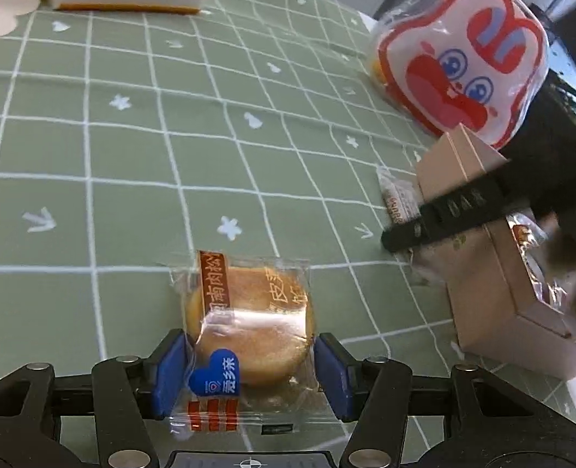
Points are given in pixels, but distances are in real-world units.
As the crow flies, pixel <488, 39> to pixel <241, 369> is 45cm.
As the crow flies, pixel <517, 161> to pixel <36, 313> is 21cm.
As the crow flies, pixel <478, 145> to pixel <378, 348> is 25cm.
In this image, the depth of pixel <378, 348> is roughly 22cm.
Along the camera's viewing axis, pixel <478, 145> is 36cm out.
